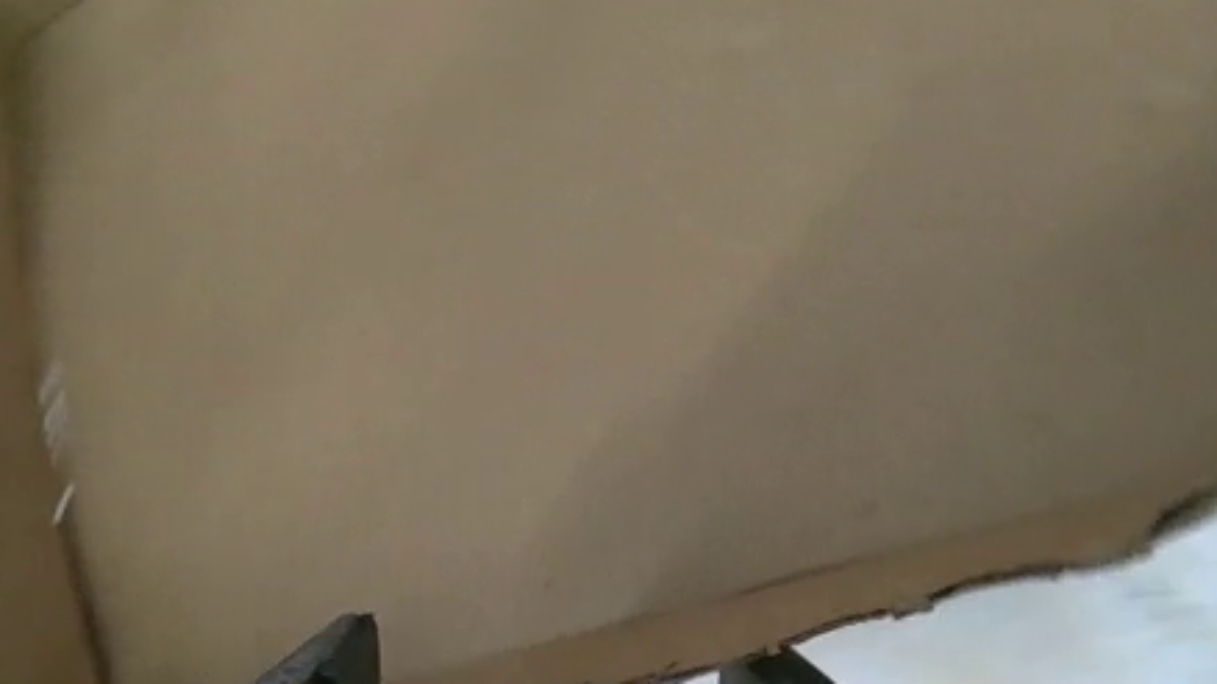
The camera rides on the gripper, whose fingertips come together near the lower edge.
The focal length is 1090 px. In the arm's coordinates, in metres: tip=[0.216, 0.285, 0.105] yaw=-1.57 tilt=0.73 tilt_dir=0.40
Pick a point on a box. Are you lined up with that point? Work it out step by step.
Box: at (637, 259)
Spot straight below the gripper: (651, 549)
Offset right in the picture ≈ -0.007 m
Offset up in the picture ≈ 0.054 m
Picture right, in the arm's axes = (cos(yaw), sin(yaw)) = (cos(-1.57), sin(-1.57)) = (0.001, -1.000)
Picture up, in the arm's axes = (-sin(yaw), cos(yaw)) = (1.000, 0.001)
Move = offset right × picture right + offset up × picture up = -0.007 × (0.001, -1.000) + 0.054 × (1.000, 0.001) = (0.054, 0.007) m
New position = tip + move = (0.216, 0.285) + (0.054, 0.007) = (0.270, 0.292) m
Length of the move = √(0.054² + 0.007²) = 0.054 m
Lined up (within 0.02 m)? 0.054 ≥ 0.02, so no
